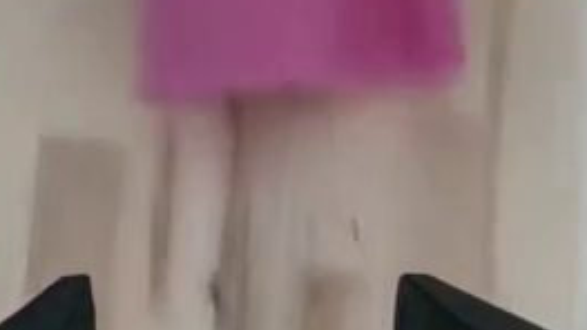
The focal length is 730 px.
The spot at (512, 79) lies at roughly 37.2 centimetres from the camera.
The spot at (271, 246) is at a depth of 35.1 centimetres.
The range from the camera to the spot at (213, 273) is 34.6 centimetres.
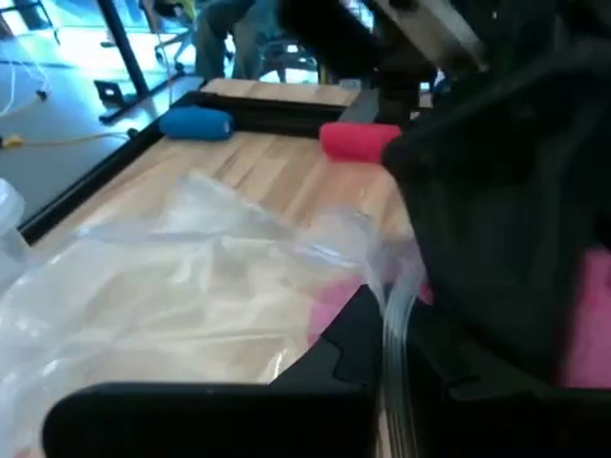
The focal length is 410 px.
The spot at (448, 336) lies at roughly 7.0 centimetres from the camera.
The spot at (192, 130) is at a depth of 65.9 centimetres.
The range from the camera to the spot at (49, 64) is 395.7 centimetres.
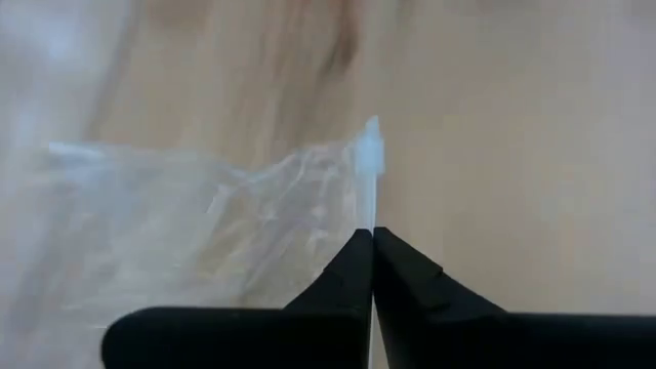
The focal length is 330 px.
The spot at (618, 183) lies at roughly 13.6 centimetres from the camera.
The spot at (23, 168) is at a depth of 17.7 centimetres.
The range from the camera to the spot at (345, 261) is 7.7 centimetres.
